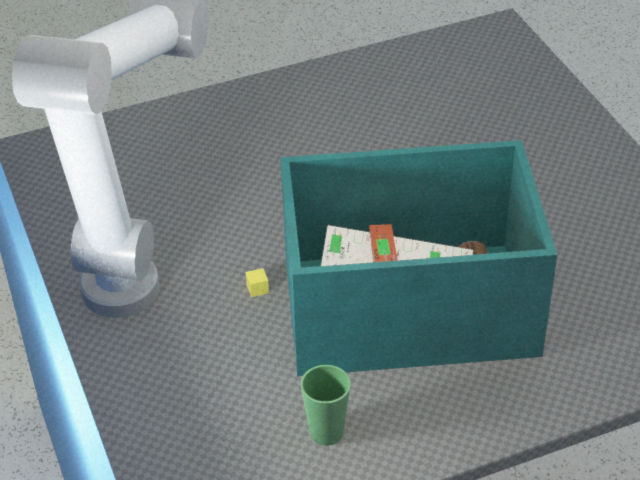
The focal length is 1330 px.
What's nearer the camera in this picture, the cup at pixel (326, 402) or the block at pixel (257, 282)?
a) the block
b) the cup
b
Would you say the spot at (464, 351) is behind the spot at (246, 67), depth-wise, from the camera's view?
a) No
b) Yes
a
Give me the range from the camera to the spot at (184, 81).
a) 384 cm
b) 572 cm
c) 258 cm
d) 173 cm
a
